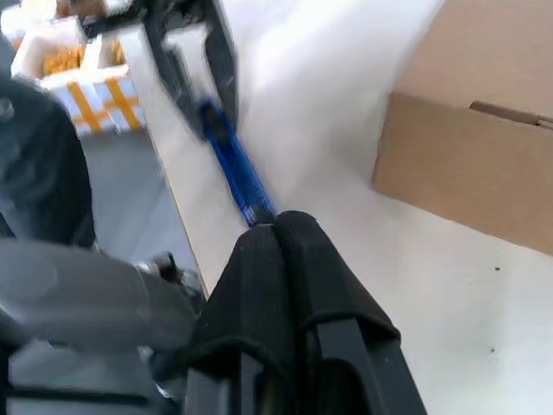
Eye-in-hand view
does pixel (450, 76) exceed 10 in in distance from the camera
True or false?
false
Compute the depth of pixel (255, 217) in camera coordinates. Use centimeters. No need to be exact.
about 19 cm
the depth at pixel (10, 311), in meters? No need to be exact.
about 0.30 m
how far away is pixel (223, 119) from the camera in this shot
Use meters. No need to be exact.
about 0.23 m
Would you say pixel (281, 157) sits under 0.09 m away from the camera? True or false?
false
